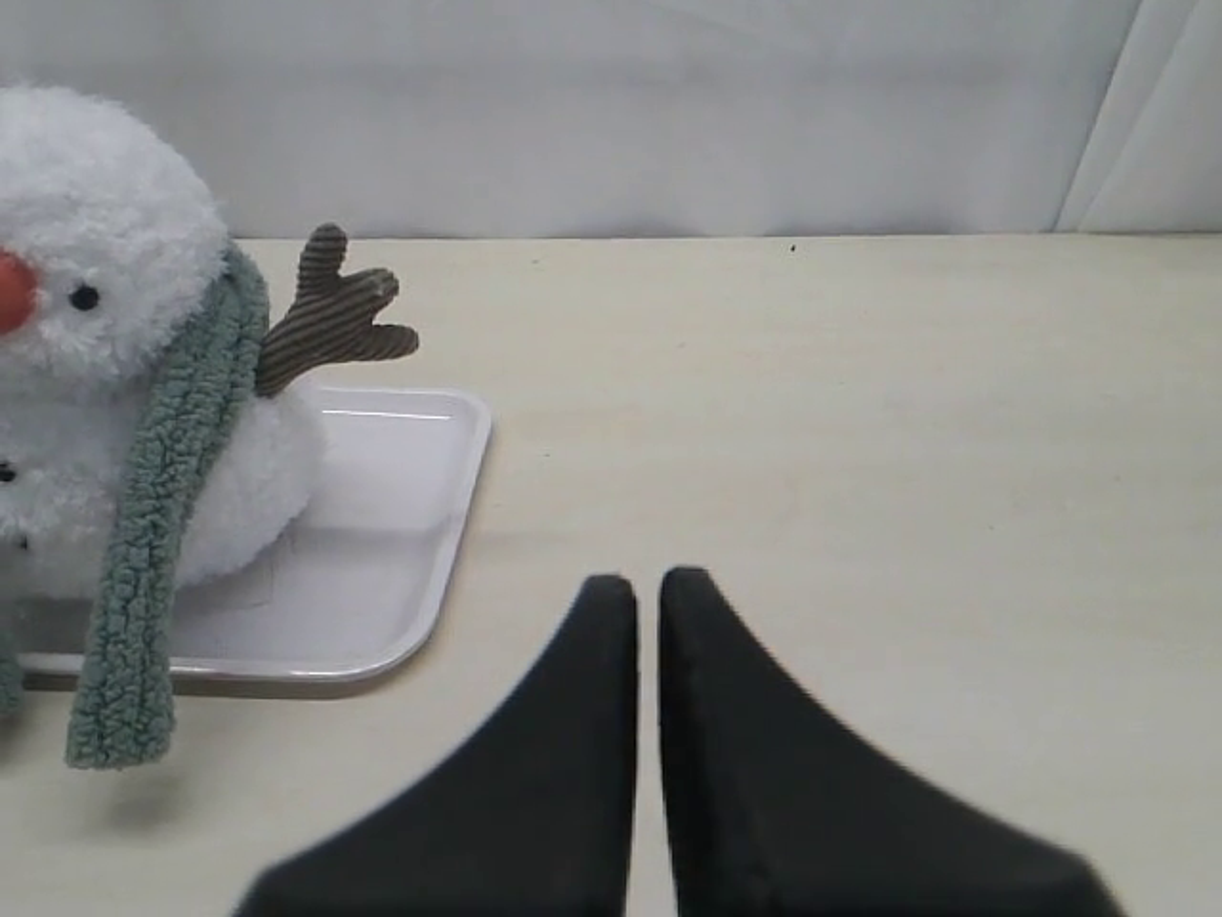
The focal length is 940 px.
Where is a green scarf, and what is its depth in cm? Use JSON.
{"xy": [121, 726], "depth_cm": 28.4}
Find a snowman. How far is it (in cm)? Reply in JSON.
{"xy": [163, 447], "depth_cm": 30.3}
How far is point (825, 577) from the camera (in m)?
0.396
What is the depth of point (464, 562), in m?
0.403
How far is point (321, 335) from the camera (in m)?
0.347
